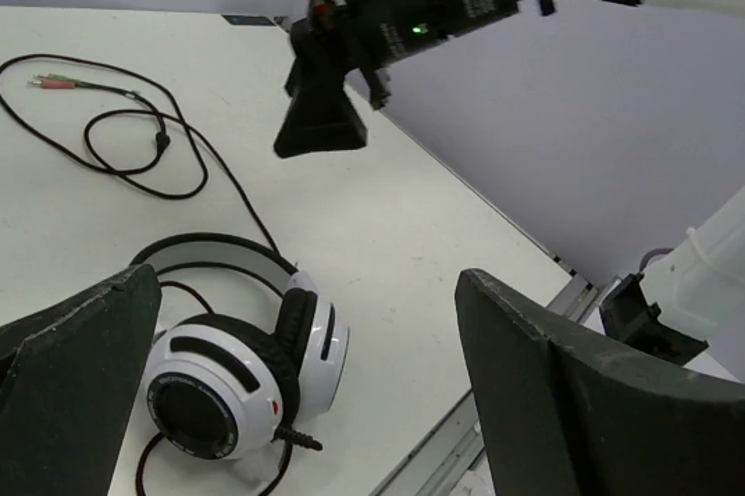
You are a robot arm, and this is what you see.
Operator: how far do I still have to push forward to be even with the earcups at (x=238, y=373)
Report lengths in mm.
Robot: About 54 mm.
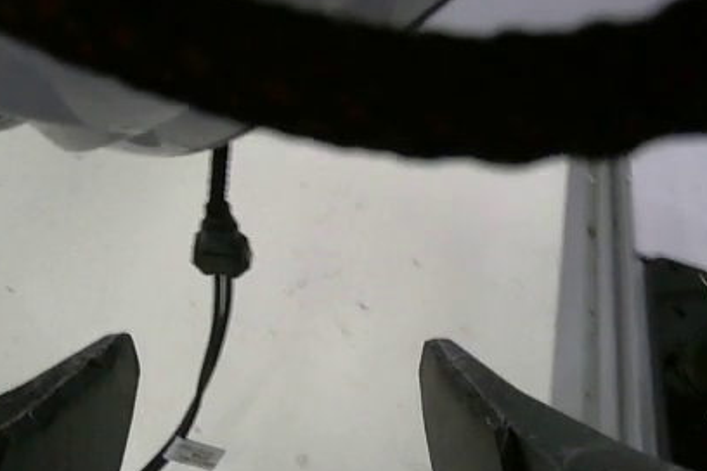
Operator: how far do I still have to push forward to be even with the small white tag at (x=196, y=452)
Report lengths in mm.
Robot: About 39 mm.
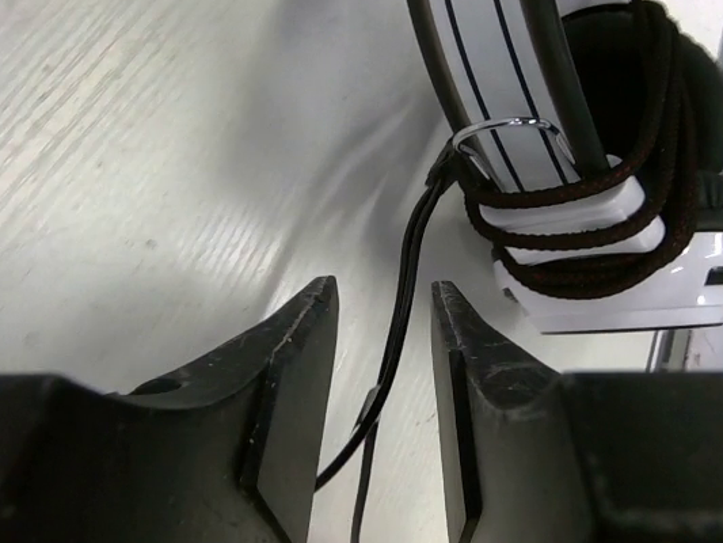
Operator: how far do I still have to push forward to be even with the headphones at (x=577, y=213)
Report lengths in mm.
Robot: About 14 mm.
